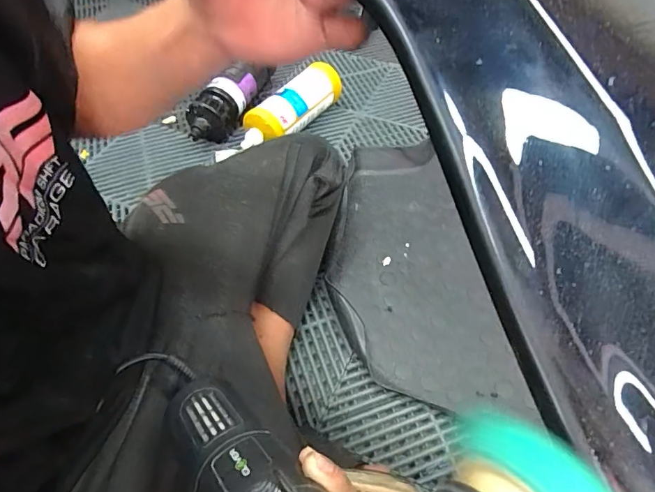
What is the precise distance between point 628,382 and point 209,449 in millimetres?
224

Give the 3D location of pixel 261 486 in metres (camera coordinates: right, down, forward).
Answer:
(-0.032, 0.118, 0.227)

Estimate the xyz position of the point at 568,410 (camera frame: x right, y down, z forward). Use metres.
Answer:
(0.099, 0.068, 0.186)

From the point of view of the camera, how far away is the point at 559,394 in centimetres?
18.7

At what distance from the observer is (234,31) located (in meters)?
0.302

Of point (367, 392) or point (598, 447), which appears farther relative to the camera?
point (367, 392)

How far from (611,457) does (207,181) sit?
1.746 feet

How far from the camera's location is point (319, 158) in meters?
0.621

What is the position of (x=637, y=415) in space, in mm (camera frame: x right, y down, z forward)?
(123, 68, 179)

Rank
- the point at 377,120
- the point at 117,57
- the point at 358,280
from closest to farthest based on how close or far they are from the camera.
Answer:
the point at 117,57 < the point at 358,280 < the point at 377,120

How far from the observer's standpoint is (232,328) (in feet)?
1.543

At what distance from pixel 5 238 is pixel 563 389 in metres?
0.292

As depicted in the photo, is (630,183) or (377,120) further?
(377,120)

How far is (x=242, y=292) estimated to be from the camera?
1.613 feet

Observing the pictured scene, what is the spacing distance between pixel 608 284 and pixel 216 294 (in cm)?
38.5

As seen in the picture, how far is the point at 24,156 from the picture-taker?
285mm

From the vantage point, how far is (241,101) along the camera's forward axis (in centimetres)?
86.7

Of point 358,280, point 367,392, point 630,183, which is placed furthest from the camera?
point 358,280

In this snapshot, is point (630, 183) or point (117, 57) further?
point (117, 57)

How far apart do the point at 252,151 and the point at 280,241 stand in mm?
156

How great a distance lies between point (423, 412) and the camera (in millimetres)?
549

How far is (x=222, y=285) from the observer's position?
494 millimetres

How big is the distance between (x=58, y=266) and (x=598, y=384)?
0.329 m
